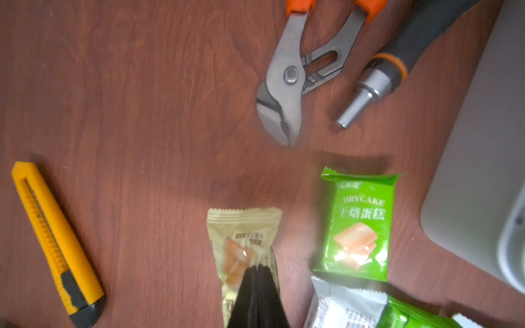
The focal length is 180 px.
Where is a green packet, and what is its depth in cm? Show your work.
Pixel: (359, 220)
Endpoints: (347, 275), (360, 175)
Size in the image = √((360 − 347)² + (275 − 175)²) = 101 px
Physical size ≈ 6.9 cm
Depth = focal length × physical size / size in the image = 180 × 6.9 / 101 = 12.3 cm
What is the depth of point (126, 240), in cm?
17.0
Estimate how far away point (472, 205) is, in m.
0.10
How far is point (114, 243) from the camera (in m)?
0.17
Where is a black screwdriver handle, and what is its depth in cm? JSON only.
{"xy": [432, 15], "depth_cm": 10.6}
